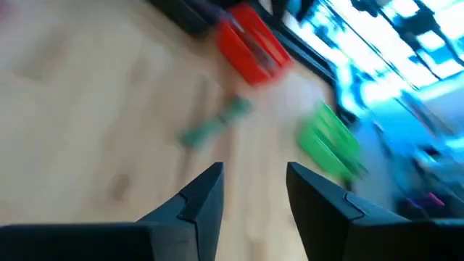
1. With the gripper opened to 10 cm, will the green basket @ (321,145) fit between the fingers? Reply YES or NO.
NO
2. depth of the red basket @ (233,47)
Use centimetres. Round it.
About 45 cm
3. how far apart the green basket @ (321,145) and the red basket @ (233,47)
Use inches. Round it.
About 10 in
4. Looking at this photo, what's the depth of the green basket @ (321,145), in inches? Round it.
About 19 in
